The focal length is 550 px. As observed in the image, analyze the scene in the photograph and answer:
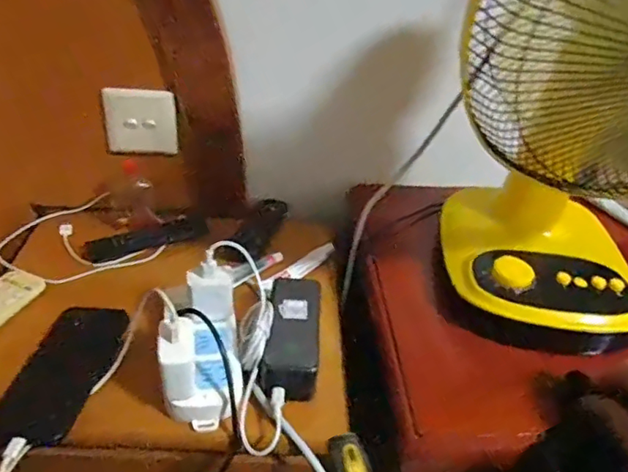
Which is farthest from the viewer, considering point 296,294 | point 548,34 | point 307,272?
point 307,272

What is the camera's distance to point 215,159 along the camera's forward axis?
0.726 metres

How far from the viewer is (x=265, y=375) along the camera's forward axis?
539 millimetres

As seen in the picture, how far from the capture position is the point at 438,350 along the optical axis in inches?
24.55

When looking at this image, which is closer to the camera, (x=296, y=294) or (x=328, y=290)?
(x=296, y=294)

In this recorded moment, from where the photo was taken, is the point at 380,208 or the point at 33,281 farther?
the point at 380,208

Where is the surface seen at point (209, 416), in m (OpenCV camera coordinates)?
(-0.098, 0.169, 0.511)

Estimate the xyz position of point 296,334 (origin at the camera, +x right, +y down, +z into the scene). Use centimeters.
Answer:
(-1.7, 10.0, 55.3)

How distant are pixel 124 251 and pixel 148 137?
152 millimetres

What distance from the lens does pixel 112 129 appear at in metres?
0.702

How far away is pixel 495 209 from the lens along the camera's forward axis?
2.191 feet

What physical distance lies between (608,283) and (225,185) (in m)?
0.477

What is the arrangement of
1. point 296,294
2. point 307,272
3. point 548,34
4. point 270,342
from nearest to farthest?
point 548,34, point 270,342, point 296,294, point 307,272

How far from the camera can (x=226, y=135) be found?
0.711m

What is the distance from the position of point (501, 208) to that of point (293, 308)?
0.944 ft

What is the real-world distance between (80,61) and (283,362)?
50.2 cm

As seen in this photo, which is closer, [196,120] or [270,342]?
[270,342]

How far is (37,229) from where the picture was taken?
0.730 meters

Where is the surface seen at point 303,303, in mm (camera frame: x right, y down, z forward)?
(-11, 73, 587)

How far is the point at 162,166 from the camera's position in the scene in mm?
733

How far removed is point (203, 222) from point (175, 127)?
0.133m

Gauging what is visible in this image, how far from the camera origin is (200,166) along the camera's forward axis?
0.731 meters

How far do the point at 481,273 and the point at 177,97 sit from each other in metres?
0.422
